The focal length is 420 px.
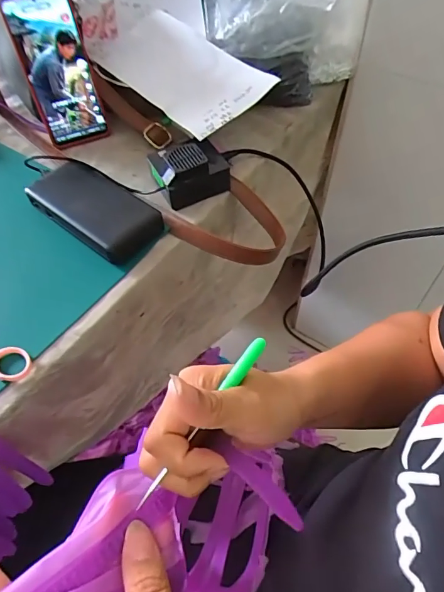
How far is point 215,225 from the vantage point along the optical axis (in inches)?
19.63

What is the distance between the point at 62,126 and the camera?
530 mm

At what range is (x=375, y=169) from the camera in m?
0.736

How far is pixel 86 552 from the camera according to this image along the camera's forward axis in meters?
0.207

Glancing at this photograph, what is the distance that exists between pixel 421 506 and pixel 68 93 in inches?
21.70

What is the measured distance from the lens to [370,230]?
844 millimetres

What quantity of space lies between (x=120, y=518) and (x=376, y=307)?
3.497 feet

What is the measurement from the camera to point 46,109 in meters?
0.516

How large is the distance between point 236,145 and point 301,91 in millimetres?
144

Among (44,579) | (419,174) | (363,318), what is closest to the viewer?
(44,579)

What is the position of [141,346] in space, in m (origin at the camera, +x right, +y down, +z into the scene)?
(-0.096, 0.061, 0.505)

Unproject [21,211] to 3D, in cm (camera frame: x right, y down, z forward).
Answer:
(-23.3, -9.9, 48.7)

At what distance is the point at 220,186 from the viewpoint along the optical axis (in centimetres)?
47.7

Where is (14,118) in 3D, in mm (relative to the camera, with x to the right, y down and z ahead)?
(-284, -243, 568)

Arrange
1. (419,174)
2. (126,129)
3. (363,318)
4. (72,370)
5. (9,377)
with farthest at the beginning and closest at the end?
(363,318) > (419,174) > (126,129) > (72,370) > (9,377)

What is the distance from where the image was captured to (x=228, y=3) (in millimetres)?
530

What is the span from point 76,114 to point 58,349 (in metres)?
0.327

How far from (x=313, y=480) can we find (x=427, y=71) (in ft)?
1.826

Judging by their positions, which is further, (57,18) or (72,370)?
(57,18)

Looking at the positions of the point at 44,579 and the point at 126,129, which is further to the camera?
the point at 126,129

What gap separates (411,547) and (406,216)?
2.365 ft

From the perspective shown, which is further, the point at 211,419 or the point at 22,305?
the point at 22,305

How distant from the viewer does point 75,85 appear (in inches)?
20.21
